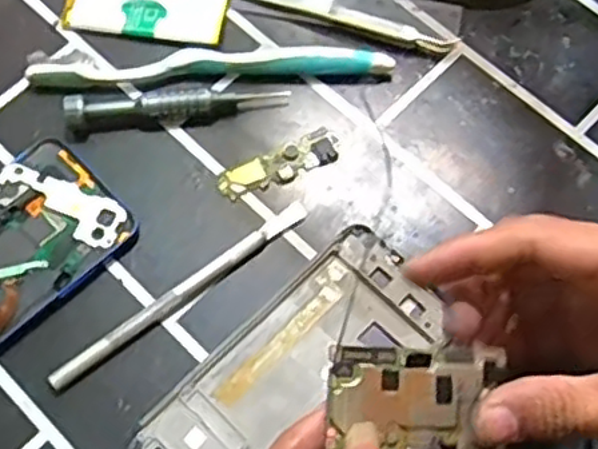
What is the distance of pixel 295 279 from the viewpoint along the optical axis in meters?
0.377

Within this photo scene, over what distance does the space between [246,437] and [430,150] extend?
0.168 m

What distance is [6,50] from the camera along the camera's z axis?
429mm

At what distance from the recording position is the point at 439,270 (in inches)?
10.71

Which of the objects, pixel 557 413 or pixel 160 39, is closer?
pixel 557 413

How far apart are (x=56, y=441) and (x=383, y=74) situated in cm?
23.9

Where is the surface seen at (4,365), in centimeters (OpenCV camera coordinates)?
(-13.4, 6.4, 36.3)

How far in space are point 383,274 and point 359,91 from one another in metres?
0.102

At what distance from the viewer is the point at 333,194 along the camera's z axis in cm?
39.6

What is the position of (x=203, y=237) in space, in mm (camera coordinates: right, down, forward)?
(-46, 6, 386)

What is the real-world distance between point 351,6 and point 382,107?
0.062 meters

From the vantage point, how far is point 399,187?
39.6 cm

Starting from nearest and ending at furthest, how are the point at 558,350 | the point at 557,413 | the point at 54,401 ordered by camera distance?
the point at 557,413 < the point at 558,350 < the point at 54,401

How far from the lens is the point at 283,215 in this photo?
390 millimetres

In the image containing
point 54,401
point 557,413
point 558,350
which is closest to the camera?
point 557,413

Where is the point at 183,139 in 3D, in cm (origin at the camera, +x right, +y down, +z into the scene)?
(-5.9, -4.3, 40.8)

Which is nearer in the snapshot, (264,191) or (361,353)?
(361,353)

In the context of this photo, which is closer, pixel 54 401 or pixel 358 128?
pixel 54 401

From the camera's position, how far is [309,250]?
384 millimetres

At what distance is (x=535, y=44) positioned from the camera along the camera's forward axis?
1.401 ft

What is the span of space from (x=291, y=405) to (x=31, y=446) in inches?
4.53

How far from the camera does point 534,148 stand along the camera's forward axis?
40.6 centimetres

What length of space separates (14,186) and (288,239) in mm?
138
